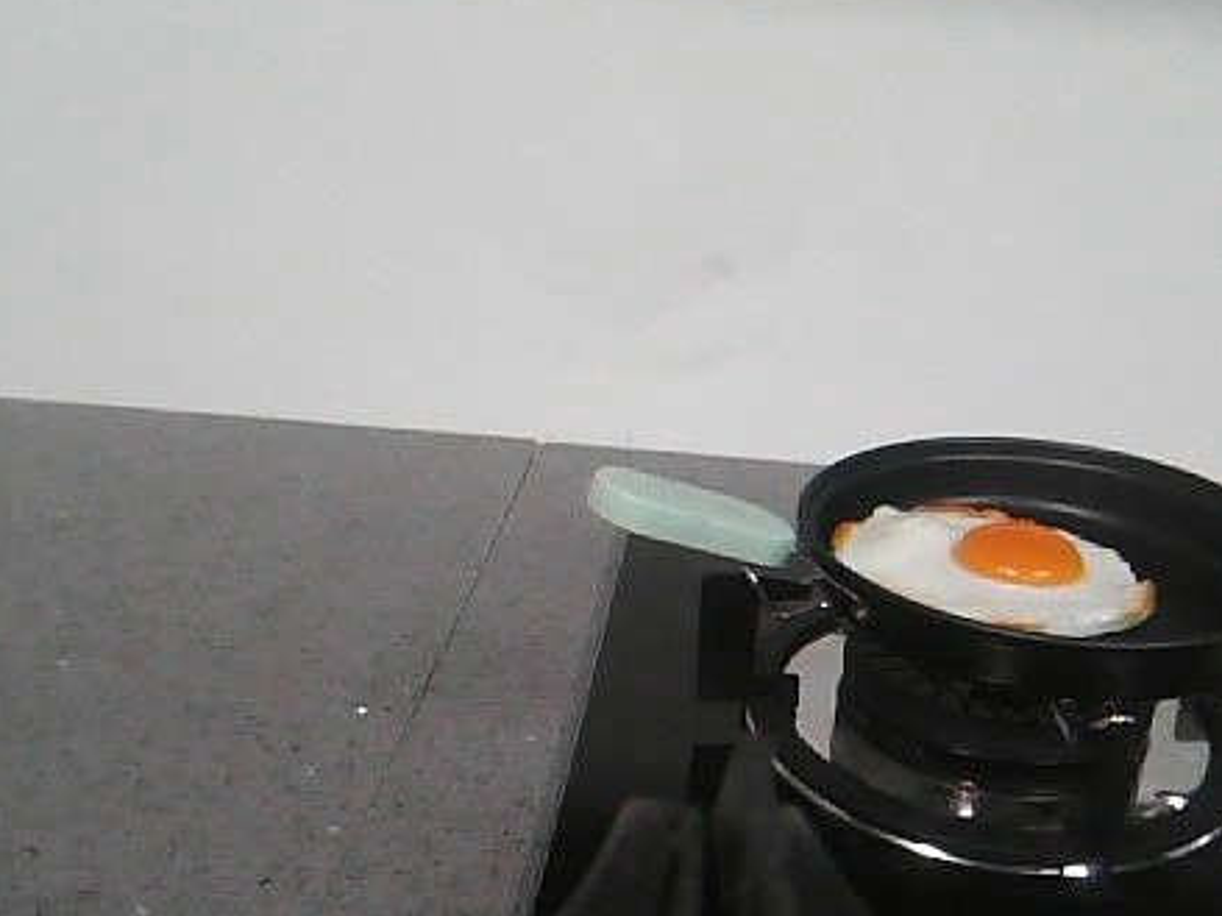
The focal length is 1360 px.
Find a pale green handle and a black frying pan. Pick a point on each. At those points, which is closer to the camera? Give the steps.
Pale green handle: pixel (694, 510), depth ≈ 38.9 cm
Black frying pan: pixel (1198, 572), depth ≈ 48.7 cm
Compare the depths: 38.9 < 48.7
Closer to the camera: pale green handle
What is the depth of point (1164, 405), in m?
0.726
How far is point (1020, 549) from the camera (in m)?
0.462
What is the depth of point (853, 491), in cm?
50.0
